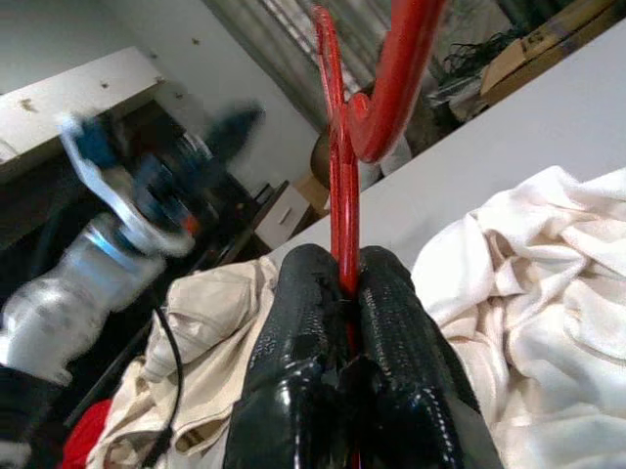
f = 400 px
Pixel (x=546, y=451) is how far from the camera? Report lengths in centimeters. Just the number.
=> 16.1
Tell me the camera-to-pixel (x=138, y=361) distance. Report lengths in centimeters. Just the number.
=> 63.4
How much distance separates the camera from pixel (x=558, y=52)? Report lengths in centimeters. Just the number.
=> 105.3
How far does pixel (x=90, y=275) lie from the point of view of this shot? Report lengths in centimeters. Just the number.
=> 31.2
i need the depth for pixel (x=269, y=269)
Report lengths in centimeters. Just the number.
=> 80.8
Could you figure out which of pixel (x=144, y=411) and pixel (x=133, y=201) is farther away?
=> pixel (x=144, y=411)
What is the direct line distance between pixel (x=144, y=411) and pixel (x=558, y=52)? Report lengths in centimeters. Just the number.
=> 129.2
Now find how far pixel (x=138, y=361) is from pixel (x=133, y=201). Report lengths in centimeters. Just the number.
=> 44.4
